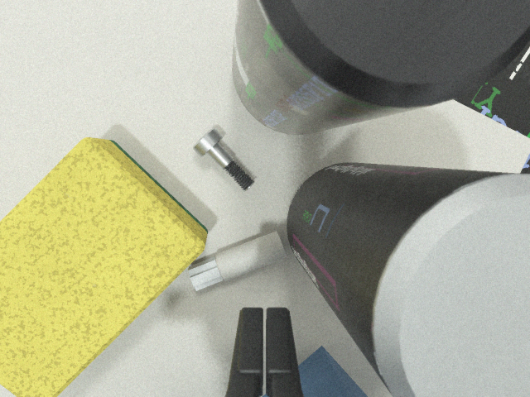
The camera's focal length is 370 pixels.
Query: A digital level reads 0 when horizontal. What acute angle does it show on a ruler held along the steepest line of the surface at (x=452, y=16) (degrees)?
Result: 0
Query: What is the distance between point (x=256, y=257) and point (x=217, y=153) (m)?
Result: 0.06
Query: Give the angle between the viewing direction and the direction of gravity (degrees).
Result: 9
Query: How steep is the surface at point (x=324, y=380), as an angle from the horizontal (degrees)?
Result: 90
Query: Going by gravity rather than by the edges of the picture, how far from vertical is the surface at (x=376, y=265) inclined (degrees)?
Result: 0
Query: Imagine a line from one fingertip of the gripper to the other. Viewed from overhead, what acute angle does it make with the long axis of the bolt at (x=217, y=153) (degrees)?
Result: 47
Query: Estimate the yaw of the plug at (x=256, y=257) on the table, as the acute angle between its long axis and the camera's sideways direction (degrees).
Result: 20
